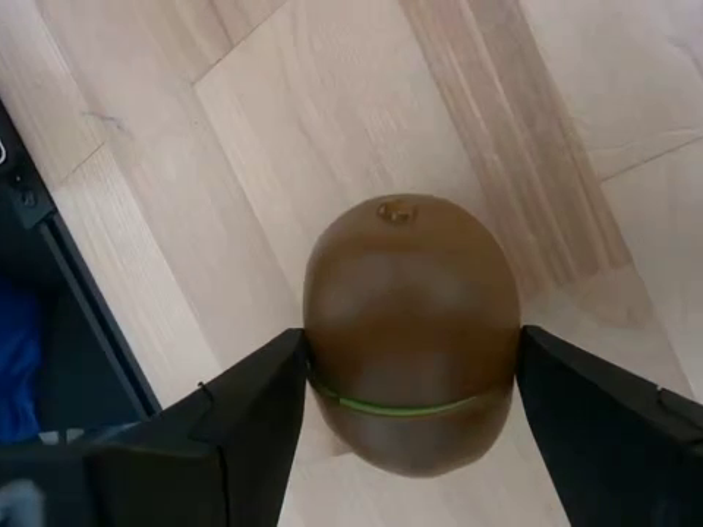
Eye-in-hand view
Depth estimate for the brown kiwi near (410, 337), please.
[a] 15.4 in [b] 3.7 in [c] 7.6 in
[b] 3.7 in
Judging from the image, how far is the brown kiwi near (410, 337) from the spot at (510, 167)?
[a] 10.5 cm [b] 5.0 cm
[b] 5.0 cm
